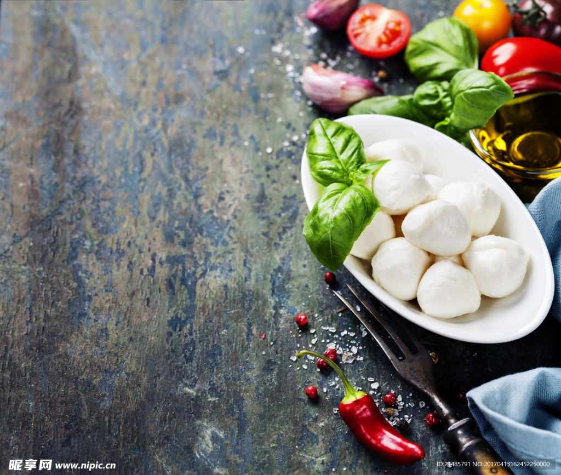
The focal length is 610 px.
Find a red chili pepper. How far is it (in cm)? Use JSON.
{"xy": [371, 423], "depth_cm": 29.9}
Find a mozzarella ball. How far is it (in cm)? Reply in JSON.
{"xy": [438, 228], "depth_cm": 28.5}
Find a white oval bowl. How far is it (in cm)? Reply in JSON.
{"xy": [509, 224], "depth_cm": 30.5}
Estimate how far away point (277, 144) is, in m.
0.378
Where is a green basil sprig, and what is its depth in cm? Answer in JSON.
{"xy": [446, 102], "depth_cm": 33.7}
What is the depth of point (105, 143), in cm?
38.0
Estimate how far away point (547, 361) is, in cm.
31.8
